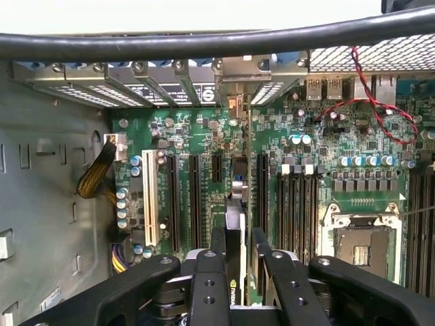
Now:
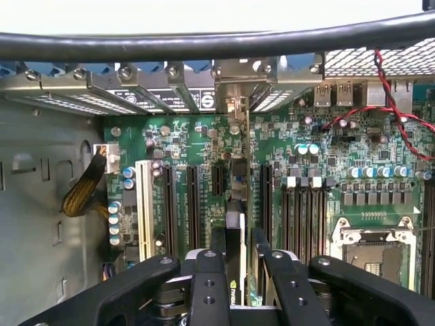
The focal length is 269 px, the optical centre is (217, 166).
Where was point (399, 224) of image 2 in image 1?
[386, 209]
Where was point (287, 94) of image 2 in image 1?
[278, 86]
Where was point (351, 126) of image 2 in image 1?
[340, 118]
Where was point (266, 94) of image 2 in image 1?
[260, 86]
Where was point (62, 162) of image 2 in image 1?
[77, 149]
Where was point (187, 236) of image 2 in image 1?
[189, 220]
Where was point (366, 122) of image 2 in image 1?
[355, 115]
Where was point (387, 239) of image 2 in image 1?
[375, 223]
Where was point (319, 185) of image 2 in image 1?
[311, 172]
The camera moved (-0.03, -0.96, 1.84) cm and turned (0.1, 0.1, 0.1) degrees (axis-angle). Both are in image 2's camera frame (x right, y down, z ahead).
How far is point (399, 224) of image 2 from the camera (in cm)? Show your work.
In image 1: (386, 209)
Lens distortion: small
Corrected for the turn = (386, 209) rotated by (-0.1, -0.1, -0.1) degrees = (385, 209)
Disparity in y = 209 - 224 = -15 px
Pixels from centre = 209 - 166 = 43 px
Depth = (focal length × move down - pixels from centre × move ahead) / disparity = (269 × (-0.96) - 43 × 1.84) / (-15) = (-258.24 - 79.12) / (-15) = -337.36 / (-15) = 22.5 cm
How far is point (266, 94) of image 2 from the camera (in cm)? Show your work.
In image 1: (260, 86)
Lens distortion: small
Corrected for the turn = (260, 86) rotated by (-0.1, -0.1, -0.1) degrees = (259, 86)
Disparity in y = 86 - 94 = -8 px, too small to triangulate
Depth ≈ 14.2 cm
